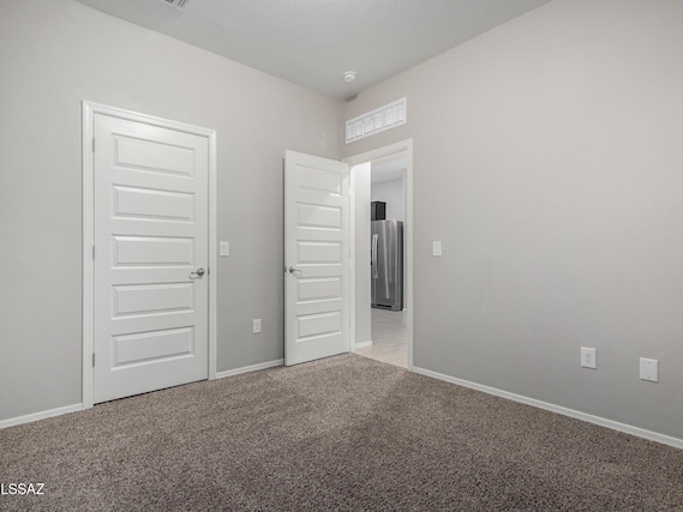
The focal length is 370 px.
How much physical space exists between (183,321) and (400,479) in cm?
200

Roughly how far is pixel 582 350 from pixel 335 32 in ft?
9.23

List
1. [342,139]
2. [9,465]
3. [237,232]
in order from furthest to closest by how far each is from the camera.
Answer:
[342,139], [237,232], [9,465]

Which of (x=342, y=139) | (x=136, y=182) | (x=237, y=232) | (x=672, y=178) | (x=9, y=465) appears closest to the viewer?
(x=9, y=465)

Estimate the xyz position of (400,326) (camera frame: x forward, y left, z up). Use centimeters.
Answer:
(552, -86, -105)

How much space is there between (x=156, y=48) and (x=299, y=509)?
10.3 ft

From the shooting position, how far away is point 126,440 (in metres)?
2.02

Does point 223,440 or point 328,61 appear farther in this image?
point 328,61

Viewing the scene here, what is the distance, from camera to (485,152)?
9.53ft

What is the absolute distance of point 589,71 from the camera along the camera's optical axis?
93.8 inches

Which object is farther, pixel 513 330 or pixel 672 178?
pixel 513 330

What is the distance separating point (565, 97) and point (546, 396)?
6.54 feet

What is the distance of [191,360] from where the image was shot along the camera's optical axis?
2.94 metres

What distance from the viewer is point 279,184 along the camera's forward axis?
3.50m

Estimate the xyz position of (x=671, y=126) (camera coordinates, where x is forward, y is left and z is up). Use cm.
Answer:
(211, -181, 71)

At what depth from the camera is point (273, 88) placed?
346 centimetres

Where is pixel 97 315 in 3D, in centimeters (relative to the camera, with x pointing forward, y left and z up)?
(249, 169, -42)

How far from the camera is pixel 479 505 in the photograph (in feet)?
5.11

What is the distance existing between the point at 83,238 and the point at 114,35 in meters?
1.45

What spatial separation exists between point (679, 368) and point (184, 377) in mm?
3228

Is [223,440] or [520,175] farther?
[520,175]

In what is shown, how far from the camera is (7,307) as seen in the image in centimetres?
215

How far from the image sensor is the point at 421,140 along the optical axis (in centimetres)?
331
